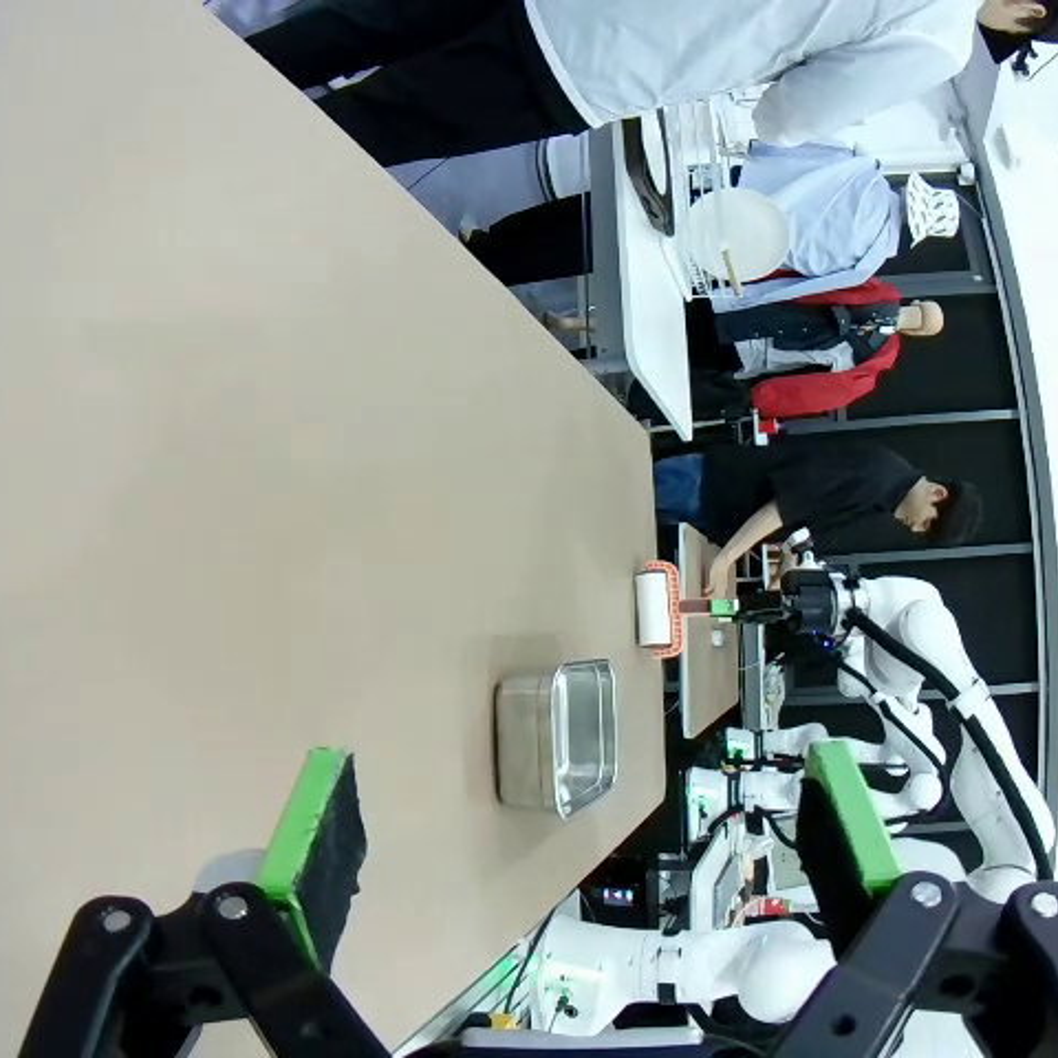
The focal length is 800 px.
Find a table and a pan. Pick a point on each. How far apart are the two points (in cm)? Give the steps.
Table: pixel (157, 441), depth ≈ 31.8 cm
Pan: pixel (556, 739), depth ≈ 60.4 cm
Offset in the image plane ≈ 25.9 cm
Depth offset = 60.4 − 31.8 = 28.6 cm
Distance = √(offset in the image plane² + depth offset²) = √(25.9² + 28.6²) = 38.6 cm
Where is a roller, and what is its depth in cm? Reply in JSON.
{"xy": [655, 611], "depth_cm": 111.8}
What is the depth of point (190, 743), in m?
0.322
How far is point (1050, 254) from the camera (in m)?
4.088
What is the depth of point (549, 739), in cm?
60.3
